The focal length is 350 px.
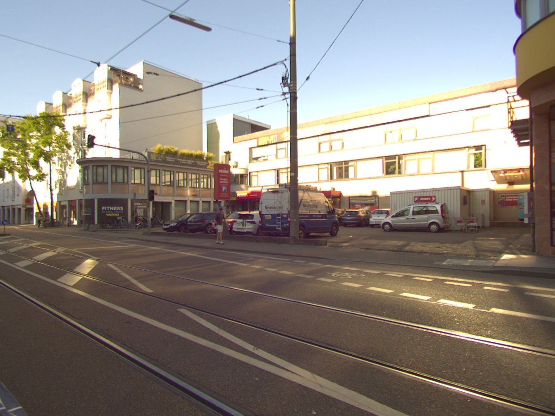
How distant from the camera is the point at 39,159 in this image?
4538cm

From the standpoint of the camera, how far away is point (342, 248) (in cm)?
1066

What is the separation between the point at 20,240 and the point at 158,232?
6313 millimetres

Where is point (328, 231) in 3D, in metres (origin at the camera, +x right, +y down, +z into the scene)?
(2.18, 0.99, 15.11)

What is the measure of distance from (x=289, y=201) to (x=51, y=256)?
392 inches

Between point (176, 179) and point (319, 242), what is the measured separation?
92.3 feet

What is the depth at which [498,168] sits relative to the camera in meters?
27.4

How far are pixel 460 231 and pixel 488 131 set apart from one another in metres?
17.7

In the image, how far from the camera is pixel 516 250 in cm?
901

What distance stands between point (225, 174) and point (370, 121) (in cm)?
1954

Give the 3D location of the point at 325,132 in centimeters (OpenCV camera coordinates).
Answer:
(501, -783, 3695)

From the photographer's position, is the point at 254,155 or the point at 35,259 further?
the point at 254,155

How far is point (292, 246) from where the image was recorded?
1118cm

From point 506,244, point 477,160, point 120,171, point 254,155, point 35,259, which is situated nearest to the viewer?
point 35,259

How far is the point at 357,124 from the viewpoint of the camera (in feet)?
114

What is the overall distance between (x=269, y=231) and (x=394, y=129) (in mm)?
20942

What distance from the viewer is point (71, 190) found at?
45.2 meters

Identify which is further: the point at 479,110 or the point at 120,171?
the point at 120,171

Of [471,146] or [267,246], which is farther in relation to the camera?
[471,146]

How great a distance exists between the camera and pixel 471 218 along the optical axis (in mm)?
21687

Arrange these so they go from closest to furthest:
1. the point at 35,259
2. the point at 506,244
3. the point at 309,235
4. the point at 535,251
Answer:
the point at 35,259 < the point at 535,251 < the point at 506,244 < the point at 309,235

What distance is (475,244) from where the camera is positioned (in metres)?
10.7

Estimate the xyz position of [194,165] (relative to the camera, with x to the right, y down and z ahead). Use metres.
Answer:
(-9.60, -4.72, 39.37)
